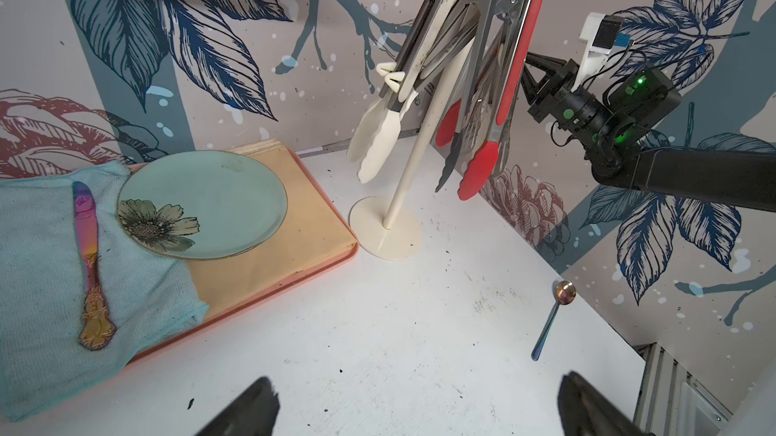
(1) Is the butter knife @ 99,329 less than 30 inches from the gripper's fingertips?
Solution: yes
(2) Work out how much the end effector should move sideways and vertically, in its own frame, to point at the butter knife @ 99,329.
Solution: left by 12.4 inches; down by 5.2 inches
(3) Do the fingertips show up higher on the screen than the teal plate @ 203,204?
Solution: no
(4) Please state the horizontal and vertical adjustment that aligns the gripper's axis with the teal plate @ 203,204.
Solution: left by 11.9 inches; down by 3.1 inches
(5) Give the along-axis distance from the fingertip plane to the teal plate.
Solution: about 12.8 inches
